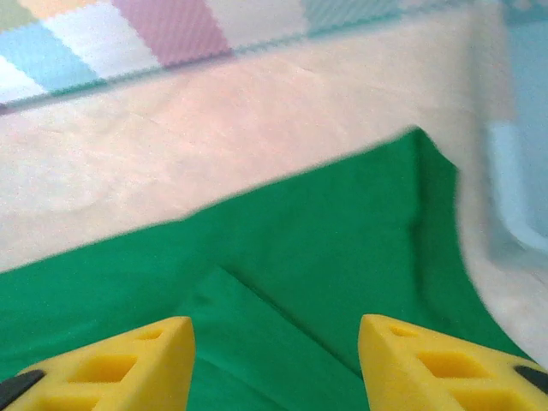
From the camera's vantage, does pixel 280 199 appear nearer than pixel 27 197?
Yes

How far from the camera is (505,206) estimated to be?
15.0cm

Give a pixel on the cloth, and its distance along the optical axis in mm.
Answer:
(325, 248), 246 mm

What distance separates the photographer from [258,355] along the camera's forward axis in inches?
9.42

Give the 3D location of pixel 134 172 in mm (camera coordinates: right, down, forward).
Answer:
(-136, -34, 337)

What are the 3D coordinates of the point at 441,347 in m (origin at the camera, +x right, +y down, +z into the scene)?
(0.036, 0.030, 0.071)

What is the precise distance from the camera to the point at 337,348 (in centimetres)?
22.4

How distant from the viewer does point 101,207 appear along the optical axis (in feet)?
1.096

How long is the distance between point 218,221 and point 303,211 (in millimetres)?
71

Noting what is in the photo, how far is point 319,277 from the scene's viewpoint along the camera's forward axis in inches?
9.51

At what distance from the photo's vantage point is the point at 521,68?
0.245 m

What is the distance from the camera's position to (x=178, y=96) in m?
0.353

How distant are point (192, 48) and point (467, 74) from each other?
27.3 centimetres

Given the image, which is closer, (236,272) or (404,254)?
(404,254)

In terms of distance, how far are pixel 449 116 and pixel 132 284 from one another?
29.3 cm

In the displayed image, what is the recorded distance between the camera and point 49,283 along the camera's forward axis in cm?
31.5

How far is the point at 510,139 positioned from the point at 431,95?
123 mm

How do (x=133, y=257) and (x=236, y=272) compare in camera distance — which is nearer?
(x=236, y=272)
